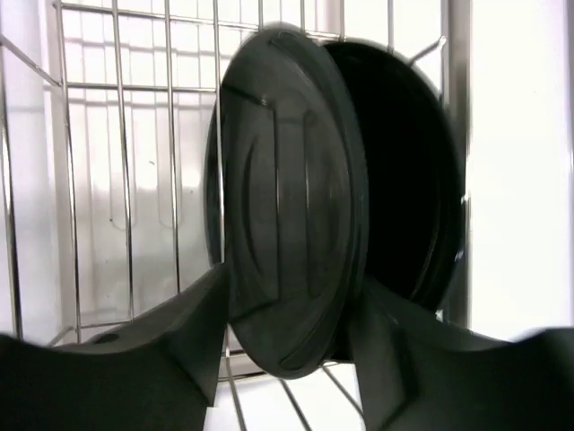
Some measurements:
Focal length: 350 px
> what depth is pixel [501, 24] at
~316 millimeters.
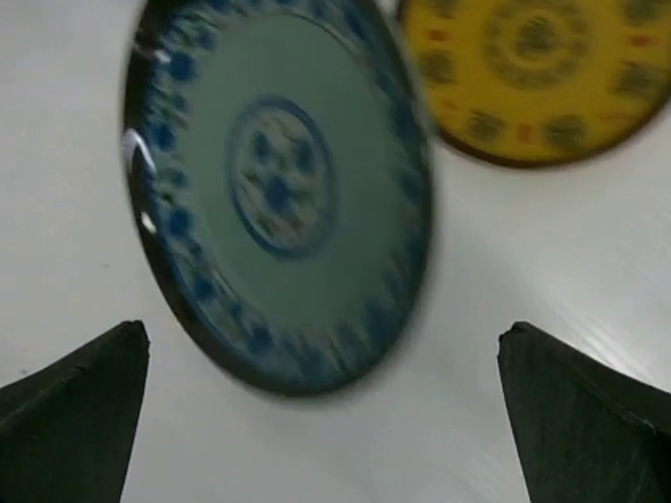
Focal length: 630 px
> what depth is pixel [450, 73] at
~335 millimeters.
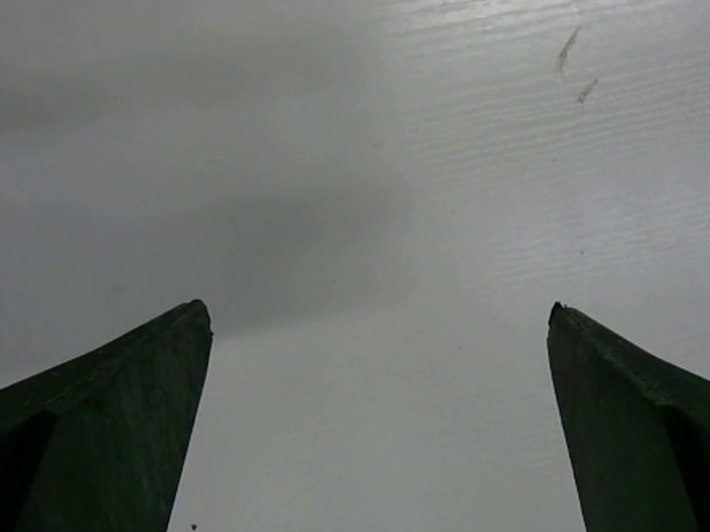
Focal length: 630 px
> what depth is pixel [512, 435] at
~276 millimeters.
